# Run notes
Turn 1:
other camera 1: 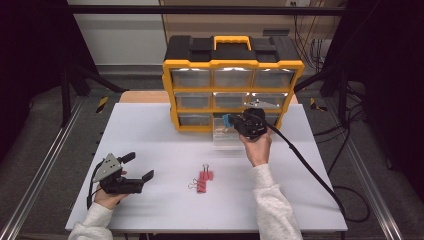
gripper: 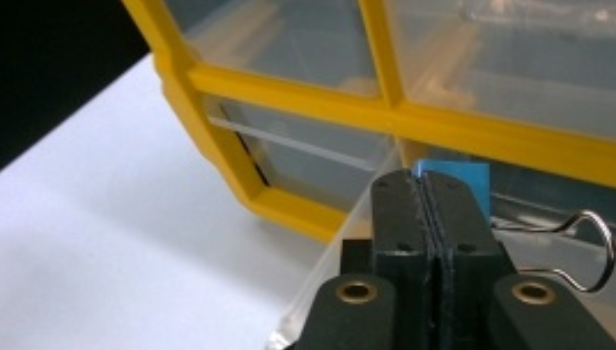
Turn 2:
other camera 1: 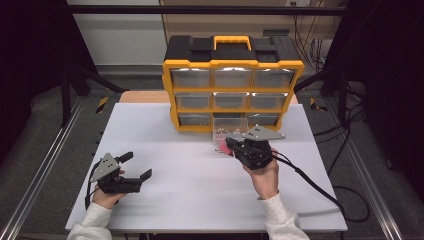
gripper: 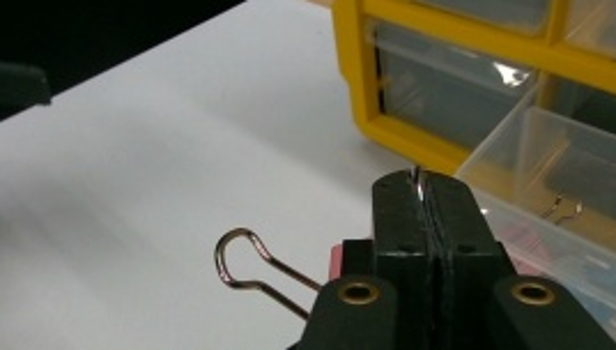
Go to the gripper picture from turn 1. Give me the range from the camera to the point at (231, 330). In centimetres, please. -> Somewhere near 29.2 centimetres.
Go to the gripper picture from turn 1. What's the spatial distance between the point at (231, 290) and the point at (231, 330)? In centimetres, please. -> Best guess: 2.7 centimetres.
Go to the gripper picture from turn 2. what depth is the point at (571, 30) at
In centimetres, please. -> Looks like 22.5 centimetres.
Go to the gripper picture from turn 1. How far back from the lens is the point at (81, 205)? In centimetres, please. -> Roughly 42.1 centimetres.
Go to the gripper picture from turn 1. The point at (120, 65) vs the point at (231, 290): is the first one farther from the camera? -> Yes
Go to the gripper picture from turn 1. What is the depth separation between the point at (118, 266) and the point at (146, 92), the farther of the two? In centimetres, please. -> The point at (146, 92) is 15.7 centimetres farther back.
